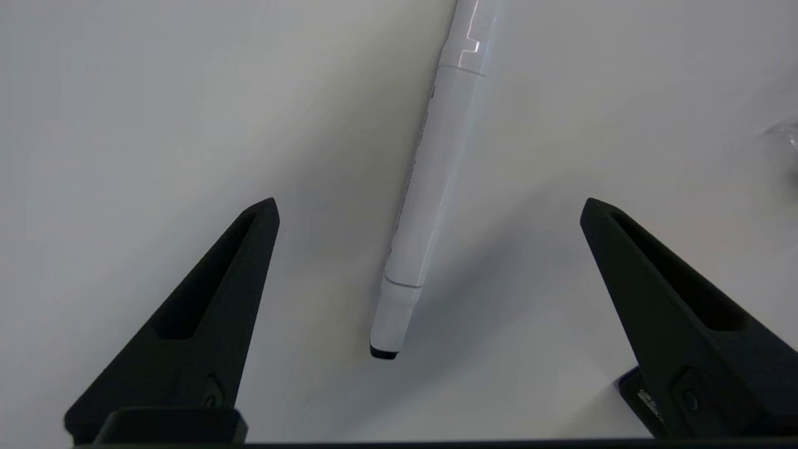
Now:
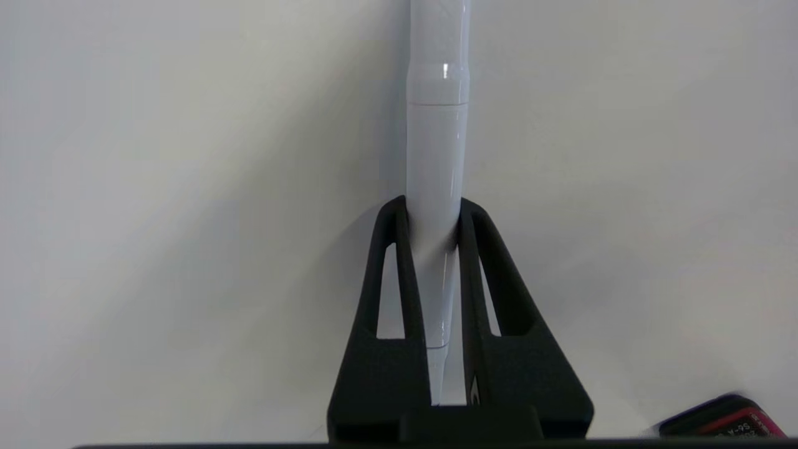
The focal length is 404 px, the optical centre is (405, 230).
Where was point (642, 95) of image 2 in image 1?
[591, 72]
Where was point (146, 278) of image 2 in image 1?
[147, 236]
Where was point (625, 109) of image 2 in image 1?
[579, 83]
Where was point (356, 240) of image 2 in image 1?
[357, 196]
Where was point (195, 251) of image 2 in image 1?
[202, 207]
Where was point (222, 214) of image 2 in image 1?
[234, 170]
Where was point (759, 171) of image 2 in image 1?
[680, 137]
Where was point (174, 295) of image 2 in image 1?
[174, 254]
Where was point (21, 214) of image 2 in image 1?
[26, 167]
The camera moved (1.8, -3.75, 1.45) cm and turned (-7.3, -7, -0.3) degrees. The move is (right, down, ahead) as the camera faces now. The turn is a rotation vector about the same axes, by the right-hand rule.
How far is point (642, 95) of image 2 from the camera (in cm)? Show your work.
Same point in image 1: (591, 72)
Lens distortion: small
Without the rotation = (591, 72) rotated by (7.3, 7, 0.3) degrees = (671, -4)
Shift in y = -4 − 95 = -99 px
Pixels from centre = -4 − 230 = -234 px
Depth = (focal length × move down − pixels from centre × move ahead) ÷ shift = (404 × (-3.75) − (-234) × 1.45) ÷ (-99) = (-1515 − (-339.3)) ÷ (-99) = -1175.7 ÷ (-99) = 11.9 cm
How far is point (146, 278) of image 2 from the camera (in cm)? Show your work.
Same point in image 1: (147, 236)
Lens distortion: small
Without the rotation = (147, 236) rotated by (7.3, 7, 0.3) degrees = (211, 184)
Shift in y = 184 − 278 = -94 px
Pixels from centre = 184 − 230 = -46 px
Depth = (focal length × move down − pixels from centre × move ahead) ÷ shift = (404 × (-3.75) − (-46) × 1.45) ÷ (-94) = (-1515 − (-66.7)) ÷ (-94) = -1448.3 ÷ (-94) = 15.4 cm
